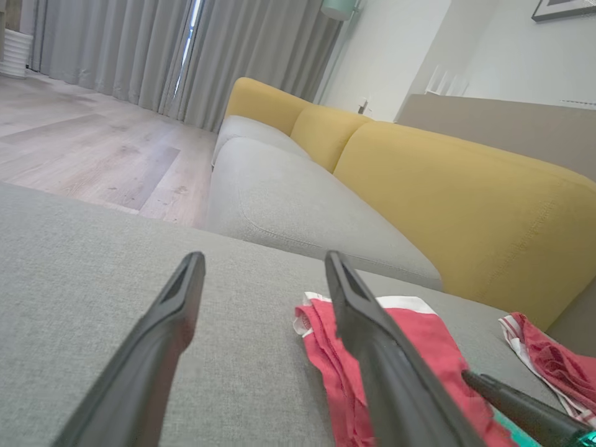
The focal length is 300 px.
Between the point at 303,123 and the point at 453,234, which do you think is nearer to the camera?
the point at 453,234

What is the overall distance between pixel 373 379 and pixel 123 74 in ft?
12.573

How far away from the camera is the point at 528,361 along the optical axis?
40.7cm

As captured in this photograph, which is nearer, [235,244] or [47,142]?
[235,244]

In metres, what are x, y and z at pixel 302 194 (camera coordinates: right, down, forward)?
(0.008, -0.076, 0.819)

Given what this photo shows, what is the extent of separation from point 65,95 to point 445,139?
288.4 cm

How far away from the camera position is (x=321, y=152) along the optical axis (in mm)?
1931

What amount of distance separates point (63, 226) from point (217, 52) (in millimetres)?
3468

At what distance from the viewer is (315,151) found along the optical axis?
6.607ft

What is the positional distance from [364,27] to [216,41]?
1.475m

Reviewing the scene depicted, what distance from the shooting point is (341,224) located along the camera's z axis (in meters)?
0.737

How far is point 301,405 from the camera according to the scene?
206 millimetres

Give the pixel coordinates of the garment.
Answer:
(424, 347)

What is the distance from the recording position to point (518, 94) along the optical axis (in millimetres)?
1516

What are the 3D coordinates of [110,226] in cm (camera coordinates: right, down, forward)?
(-21.0, 0.3, 31.9)

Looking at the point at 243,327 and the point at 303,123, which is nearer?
the point at 243,327

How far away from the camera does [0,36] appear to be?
1884 mm

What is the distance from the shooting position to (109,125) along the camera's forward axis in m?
2.075
